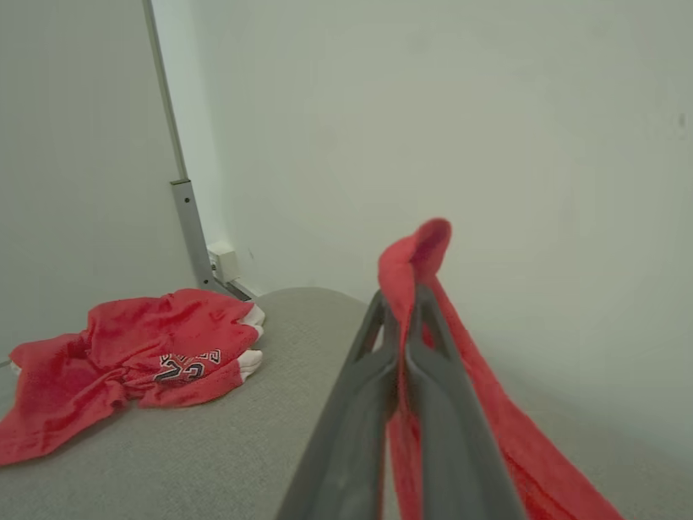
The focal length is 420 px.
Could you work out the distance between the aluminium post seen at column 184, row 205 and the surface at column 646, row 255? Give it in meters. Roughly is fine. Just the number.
0.96
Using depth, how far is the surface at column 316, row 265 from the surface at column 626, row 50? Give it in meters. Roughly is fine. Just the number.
0.64
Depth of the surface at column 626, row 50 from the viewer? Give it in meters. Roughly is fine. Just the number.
0.34
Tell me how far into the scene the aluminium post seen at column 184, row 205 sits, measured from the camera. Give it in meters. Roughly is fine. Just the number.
1.04
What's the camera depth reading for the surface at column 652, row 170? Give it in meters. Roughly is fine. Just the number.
0.35
